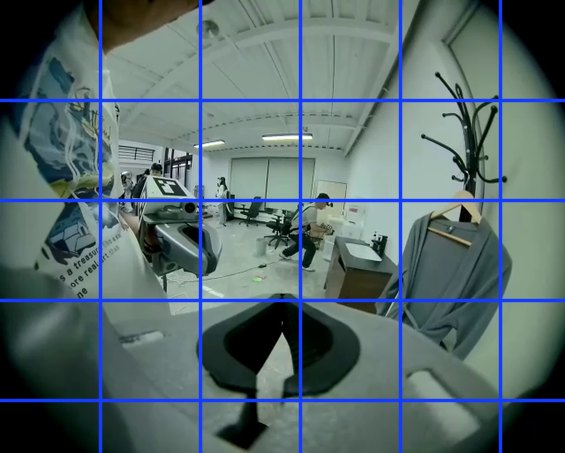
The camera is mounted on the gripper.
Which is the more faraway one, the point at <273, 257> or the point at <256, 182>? The point at <256, 182>
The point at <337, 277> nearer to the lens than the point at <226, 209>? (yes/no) Yes
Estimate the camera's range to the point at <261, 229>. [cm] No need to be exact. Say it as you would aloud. Four hundred eight centimetres
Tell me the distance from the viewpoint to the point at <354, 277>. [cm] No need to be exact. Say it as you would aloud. Eighty-four centimetres
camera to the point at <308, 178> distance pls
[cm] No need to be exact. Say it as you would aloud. Four hundred thirteen centimetres
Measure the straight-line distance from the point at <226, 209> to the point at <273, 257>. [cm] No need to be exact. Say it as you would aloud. Two hundred eighty-nine centimetres
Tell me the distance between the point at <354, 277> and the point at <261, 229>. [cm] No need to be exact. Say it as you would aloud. Three hundred forty-five centimetres
